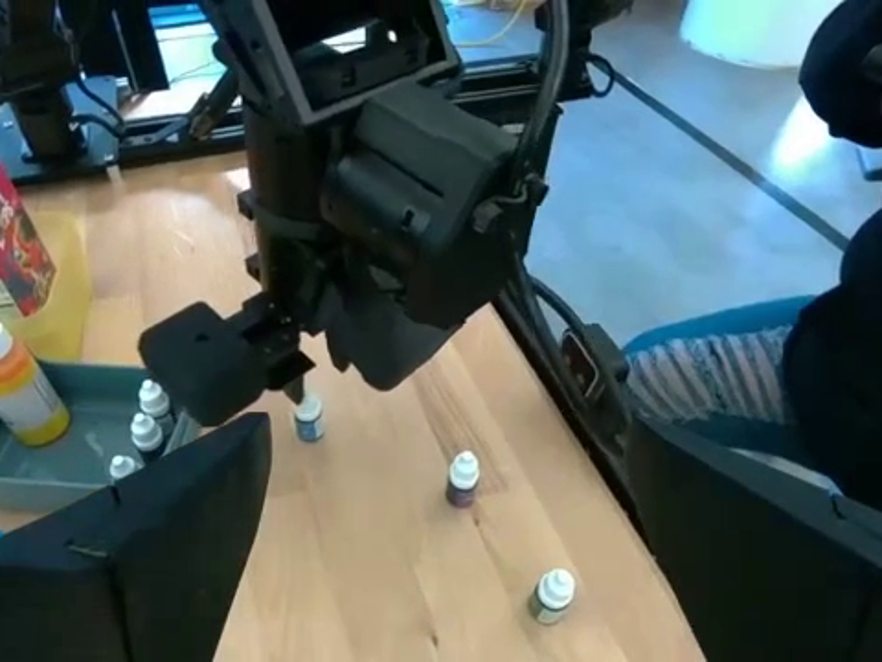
Question: How far left/right must the TCP travel to sit in line with the squeeze bottle near (0, 366)? (Unit: millimetres) Answer in JSON. Use signs: + is right.
Answer: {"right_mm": -246}

Question: How far is the squeeze bottle near (0, 366) beyond where the jaws currently end, along the gripper axis? (Unit: millimetres) Answer in JSON.
Answer: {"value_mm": 230}

